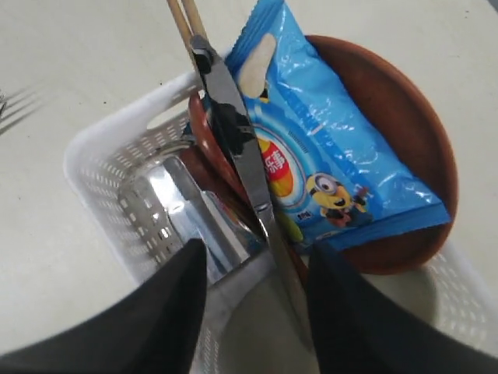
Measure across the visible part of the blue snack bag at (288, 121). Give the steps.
Actual size ≈ 12.7 cm
Opposite edges: (232, 50), (380, 237)
Size in pixels = √((380 − 232)² + (237 − 50)²) = 238 px
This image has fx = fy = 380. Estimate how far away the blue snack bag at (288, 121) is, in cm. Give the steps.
Distance from the camera = focal length × actual size ÷ size in pixels = 380 × 12.7 ÷ 238 = 20.3 cm
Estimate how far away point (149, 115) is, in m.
0.217
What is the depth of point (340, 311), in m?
0.086
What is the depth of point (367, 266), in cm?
23.1
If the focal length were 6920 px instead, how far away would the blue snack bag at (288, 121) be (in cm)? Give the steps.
Distance from the camera = focal length × actual size ÷ size in pixels = 6920 × 12.7 ÷ 238 = 369.3 cm
